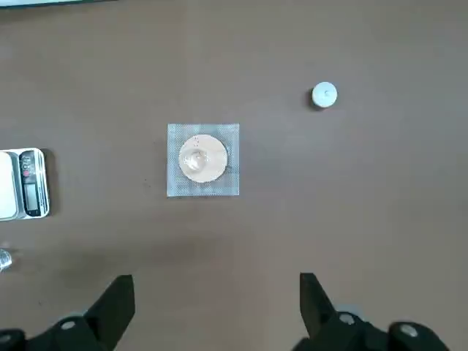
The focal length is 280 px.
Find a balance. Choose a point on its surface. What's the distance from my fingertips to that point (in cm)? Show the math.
Where the fingertips would meet: pixel (219, 275), depth: about 15.6 cm
Balance: pixel (23, 182), depth: about 59.1 cm
Forward = object depth - fingertip depth = 59.1 - 15.6 = 43.5 cm
Right of the fingertips: about -43.6 cm
Down from the fingertips: about -4.2 cm
Distance = sqrt(forward^2 + right^2 + down^2) = sqrt(43.5^2 + (-43.6)^2 + (-4.2)^2) = 61.7 cm
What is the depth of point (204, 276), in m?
0.626
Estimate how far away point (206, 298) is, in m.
0.628
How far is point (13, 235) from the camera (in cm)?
61.8
